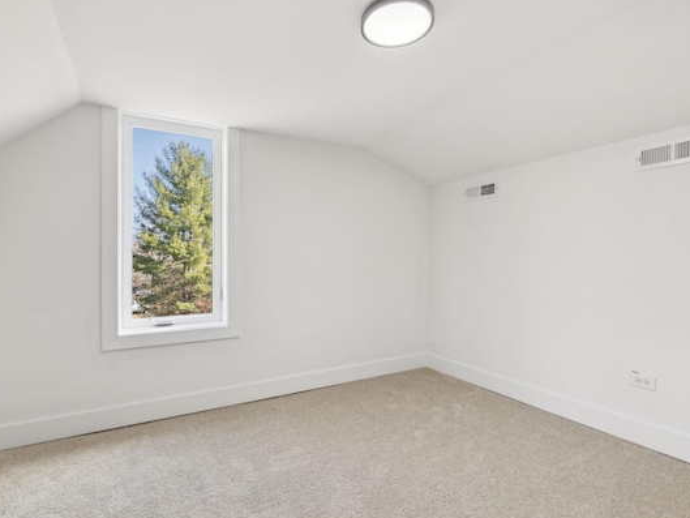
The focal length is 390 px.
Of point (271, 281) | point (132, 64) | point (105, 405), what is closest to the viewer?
point (132, 64)

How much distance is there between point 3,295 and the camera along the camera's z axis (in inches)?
95.9

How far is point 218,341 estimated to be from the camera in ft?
10.3

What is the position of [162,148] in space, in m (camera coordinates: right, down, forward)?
(-1.47, -0.89, 3.11)

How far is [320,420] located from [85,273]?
1968 mm

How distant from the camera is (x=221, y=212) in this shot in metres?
3.25

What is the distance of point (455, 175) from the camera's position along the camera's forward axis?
3.88 metres

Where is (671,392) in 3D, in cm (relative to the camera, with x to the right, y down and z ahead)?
(202, 83, 241)

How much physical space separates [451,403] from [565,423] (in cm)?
81

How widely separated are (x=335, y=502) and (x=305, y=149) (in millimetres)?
2787

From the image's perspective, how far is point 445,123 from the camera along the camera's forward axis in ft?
10.1

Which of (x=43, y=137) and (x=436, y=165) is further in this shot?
(x=436, y=165)

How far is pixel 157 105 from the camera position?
275 cm

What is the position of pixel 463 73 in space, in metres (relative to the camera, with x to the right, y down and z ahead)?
(0.72, -1.12, 2.36)

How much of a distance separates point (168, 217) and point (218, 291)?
0.72 m

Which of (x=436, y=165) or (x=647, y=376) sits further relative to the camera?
(x=436, y=165)

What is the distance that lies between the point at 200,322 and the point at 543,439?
2678 mm

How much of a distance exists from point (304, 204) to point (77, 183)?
1730 millimetres

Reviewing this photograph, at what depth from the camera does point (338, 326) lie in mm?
3737

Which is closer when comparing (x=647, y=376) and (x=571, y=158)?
(x=647, y=376)

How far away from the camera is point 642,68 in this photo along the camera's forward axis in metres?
2.06

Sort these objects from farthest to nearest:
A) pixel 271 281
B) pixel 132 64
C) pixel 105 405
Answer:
1. pixel 271 281
2. pixel 105 405
3. pixel 132 64

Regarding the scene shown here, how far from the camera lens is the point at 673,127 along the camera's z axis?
7.91ft
